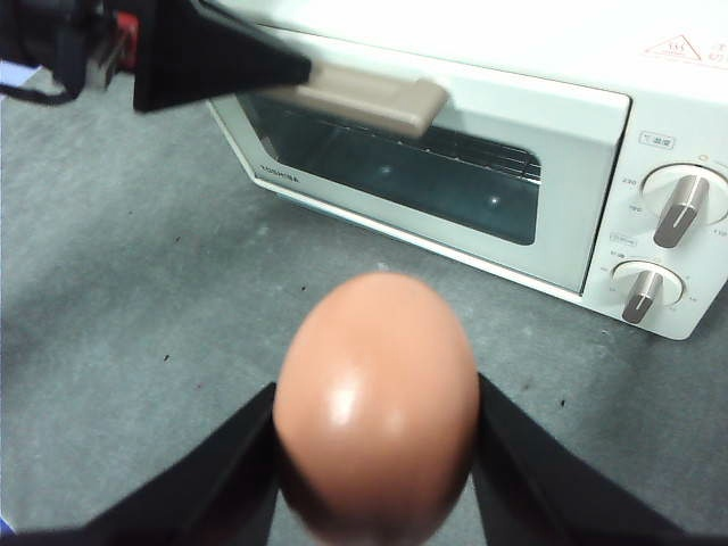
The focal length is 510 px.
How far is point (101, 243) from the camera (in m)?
0.503
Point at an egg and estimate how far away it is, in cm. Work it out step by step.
Pixel: (378, 403)
Endpoints: (273, 408), (478, 408)
Size in pixels = 478 - 273 = 205 px
Physical size ≈ 3.9 cm
Distance = focal length × physical size / size in pixels = 510 × 3.9 / 205 = 9.7 cm
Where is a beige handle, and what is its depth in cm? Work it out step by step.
Pixel: (400, 107)
Endpoints: (349, 117), (361, 72)
Size in pixels = √((361 - 349)² + (117 - 72)²) = 47 px
Physical size ≈ 2.3 cm
Distance = focal length × physical size / size in pixels = 510 × 2.3 / 47 = 25.0 cm
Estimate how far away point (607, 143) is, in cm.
22.9
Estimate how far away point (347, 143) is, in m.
0.484
